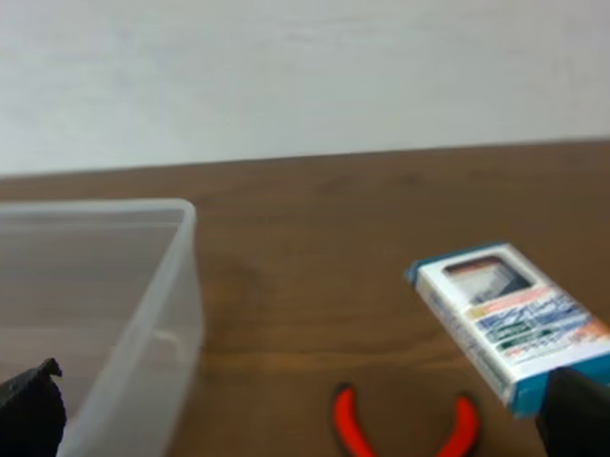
Could you tell me how far apart pixel column 524, row 389 and pixel column 260, row 74 really are? No need to be exact. 16 inches
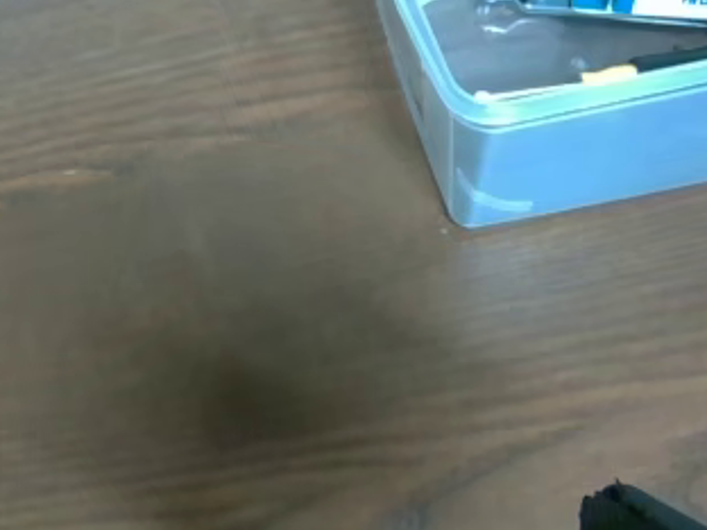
Could you tell me how far apart pixel column 313, row 515 and pixel column 336, row 202 really are? No need to be exact. 6 inches
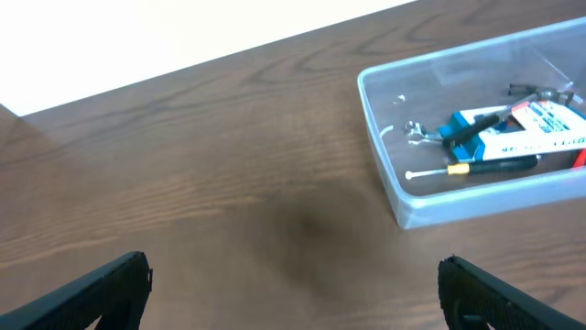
Could you tell me how far apart pixel column 84, row 147 and pixel column 316, row 153 really are? No need to be exact. 17 inches
